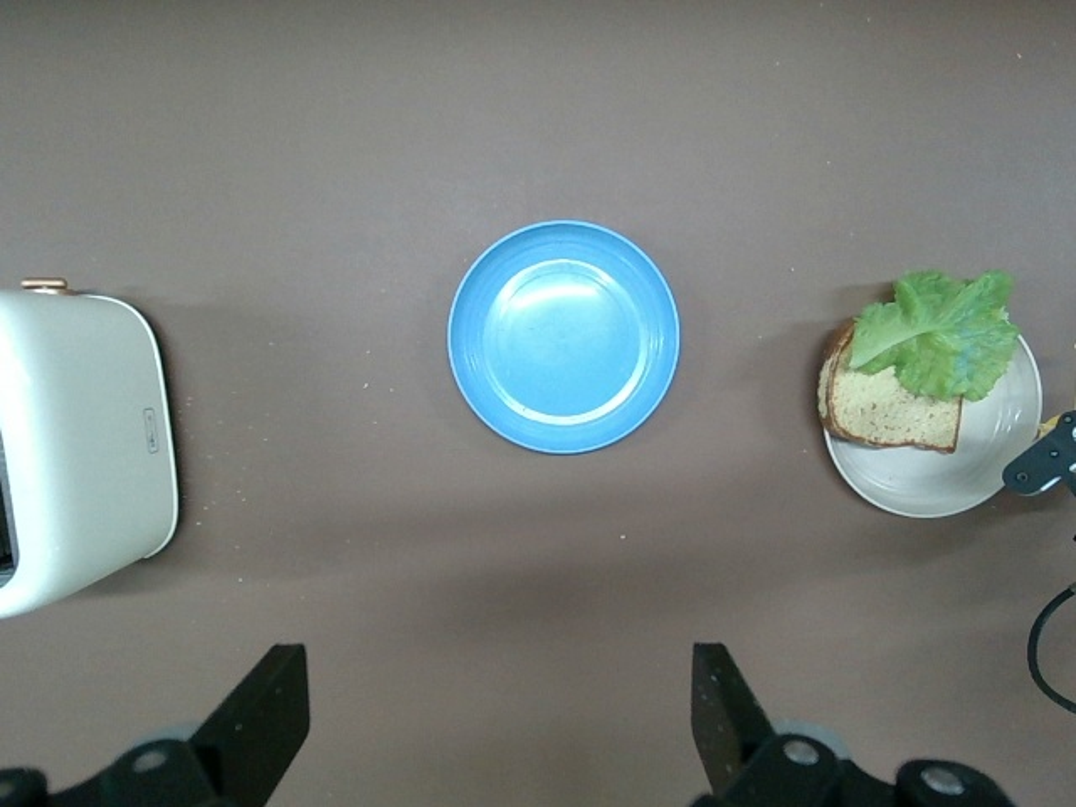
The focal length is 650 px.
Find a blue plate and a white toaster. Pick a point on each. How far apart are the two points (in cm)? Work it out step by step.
Blue plate: at (562, 320), depth ≈ 57.5 cm
White toaster: at (88, 458), depth ≈ 45.7 cm
Difference in the image plane ≈ 35.8 cm
Depth difference = 57.5 - 45.7 = 11.8 cm
Distance = √(difference in the image plane² + depth difference²) = √(35.8² + 11.8²) = 37.7 cm
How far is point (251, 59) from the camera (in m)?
0.55
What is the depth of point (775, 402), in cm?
59.5
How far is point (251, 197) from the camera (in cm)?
56.3
